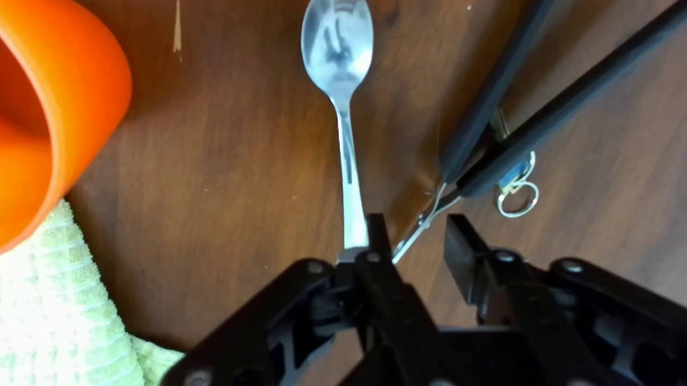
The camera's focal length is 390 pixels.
**Say the depth of the cloth at pixel (54,300). Measure in millimeters. Return JSON.**
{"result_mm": 175}

**Now determine: the spoon at pixel (348,156) or the cup at pixel (94,91), which is farther from the camera? Return JSON.**
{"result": "spoon"}

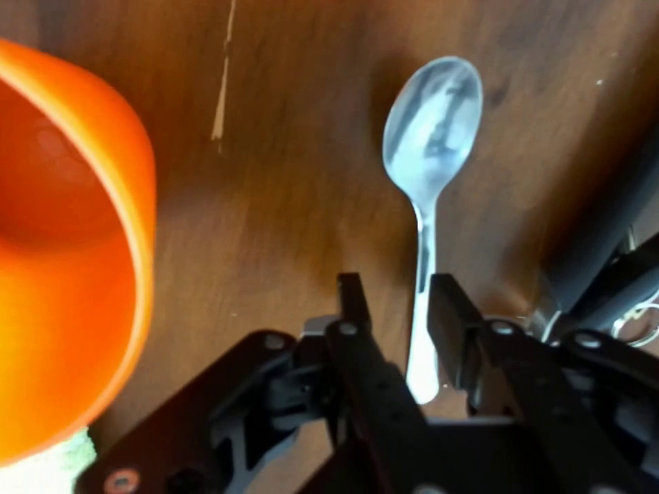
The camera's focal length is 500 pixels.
**Say the depth of the silver teaspoon at pixel (430,165). Measure in millimeters. Return JSON.**
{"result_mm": 160}

**Now determine: the spot at pixel (403,381) or the spot at pixel (327,62), which is farther from the camera? Return JSON.**
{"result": "spot at pixel (327,62)"}

